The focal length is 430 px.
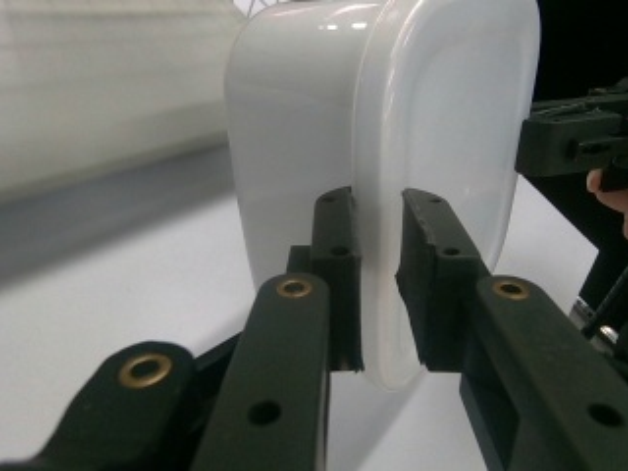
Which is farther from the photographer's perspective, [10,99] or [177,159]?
[177,159]

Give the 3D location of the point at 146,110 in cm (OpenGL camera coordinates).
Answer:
(-11.2, 8.4, -29.5)

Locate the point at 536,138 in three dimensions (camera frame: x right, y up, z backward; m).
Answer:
(0.090, 0.039, -0.165)

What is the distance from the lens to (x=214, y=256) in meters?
0.27

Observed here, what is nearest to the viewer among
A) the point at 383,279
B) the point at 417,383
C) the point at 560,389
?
the point at 560,389

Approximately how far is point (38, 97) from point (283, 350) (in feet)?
0.90

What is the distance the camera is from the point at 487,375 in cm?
7.2

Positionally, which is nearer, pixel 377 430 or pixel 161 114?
pixel 377 430

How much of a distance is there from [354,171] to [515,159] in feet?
0.34

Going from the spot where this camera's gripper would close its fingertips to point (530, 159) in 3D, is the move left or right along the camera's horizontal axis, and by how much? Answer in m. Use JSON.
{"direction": "right", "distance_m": 0.076}

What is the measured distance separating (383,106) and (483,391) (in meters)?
0.07

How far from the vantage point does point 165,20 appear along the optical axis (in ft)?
1.19

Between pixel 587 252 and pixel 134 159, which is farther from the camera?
pixel 587 252

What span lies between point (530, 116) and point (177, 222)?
0.679 feet

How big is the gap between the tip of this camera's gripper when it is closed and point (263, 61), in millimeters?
62

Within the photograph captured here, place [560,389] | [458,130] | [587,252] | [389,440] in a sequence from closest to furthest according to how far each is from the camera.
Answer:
[560,389], [458,130], [389,440], [587,252]

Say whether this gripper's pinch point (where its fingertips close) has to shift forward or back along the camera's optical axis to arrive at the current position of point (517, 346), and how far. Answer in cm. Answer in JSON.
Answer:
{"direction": "back", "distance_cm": 4.8}

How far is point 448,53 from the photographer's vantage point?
13.5 cm

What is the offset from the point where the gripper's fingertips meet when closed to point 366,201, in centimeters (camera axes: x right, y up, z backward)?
(0.1, 0.5, -1.0)

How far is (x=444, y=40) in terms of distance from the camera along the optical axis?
0.419 feet

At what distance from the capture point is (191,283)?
0.25 metres

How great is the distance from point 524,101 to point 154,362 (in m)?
0.18

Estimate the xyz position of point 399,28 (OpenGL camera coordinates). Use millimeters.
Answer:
(22, 52, -106)

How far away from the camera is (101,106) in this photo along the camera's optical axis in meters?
0.28

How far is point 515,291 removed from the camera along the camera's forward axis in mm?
73

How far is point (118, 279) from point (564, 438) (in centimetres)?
23.4

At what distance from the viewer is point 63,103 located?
0.27 m
